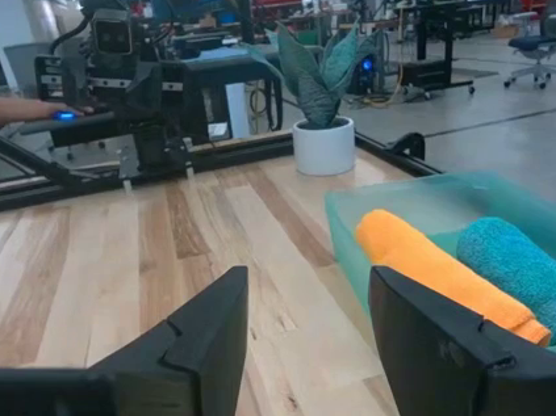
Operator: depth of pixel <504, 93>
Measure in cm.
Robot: I'd say 452.2 cm.
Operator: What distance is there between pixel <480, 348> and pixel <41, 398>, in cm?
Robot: They're about 5.9 cm apart.
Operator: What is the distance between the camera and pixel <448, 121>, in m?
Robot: About 3.805 m from the camera.
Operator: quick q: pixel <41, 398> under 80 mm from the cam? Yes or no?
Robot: Yes
